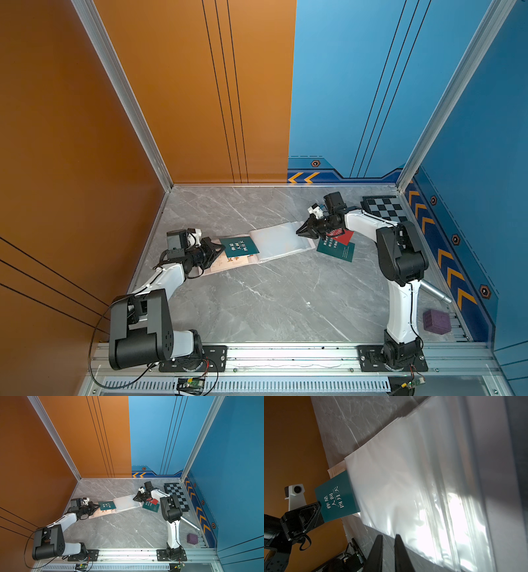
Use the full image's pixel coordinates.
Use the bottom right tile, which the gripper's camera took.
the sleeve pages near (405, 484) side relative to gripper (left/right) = right
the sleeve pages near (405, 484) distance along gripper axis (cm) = 5.1
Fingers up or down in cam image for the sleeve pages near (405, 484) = up
